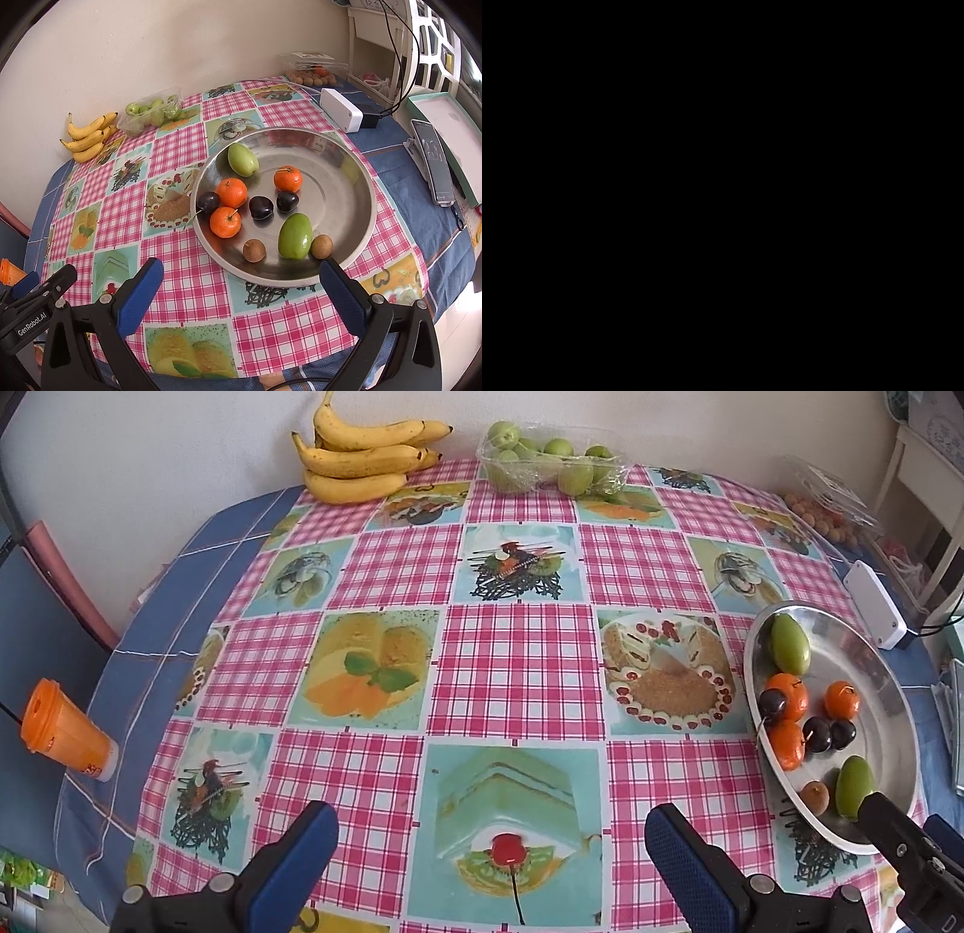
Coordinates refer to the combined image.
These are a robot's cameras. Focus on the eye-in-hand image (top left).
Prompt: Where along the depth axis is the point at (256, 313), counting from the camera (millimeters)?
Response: 170

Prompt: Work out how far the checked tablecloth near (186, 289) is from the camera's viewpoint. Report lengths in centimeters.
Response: 19.7

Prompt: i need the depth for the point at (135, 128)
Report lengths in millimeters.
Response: 381

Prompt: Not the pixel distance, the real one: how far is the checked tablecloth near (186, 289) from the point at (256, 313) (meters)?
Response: 0.085

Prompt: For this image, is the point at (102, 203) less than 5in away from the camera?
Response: No

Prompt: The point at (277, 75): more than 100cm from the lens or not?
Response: No

